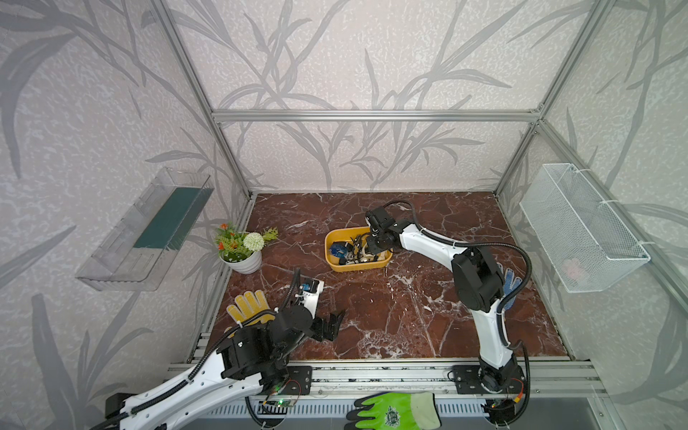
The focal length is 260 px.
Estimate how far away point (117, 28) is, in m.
0.62
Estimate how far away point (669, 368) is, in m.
0.59
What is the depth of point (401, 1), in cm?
72.9
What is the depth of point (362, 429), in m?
0.68
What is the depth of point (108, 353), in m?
0.60
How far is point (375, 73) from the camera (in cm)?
87.6
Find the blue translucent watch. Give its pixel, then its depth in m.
(339, 249), 0.974 m
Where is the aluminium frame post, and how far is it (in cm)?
(171, 30), 74.7 cm
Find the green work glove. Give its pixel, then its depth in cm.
(372, 411), 69.2 cm
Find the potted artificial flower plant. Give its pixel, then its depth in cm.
(242, 253), 90.1 cm
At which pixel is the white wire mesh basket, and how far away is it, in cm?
(579, 247), 79.9 cm
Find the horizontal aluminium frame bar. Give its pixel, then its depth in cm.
(218, 115), 94.7 cm
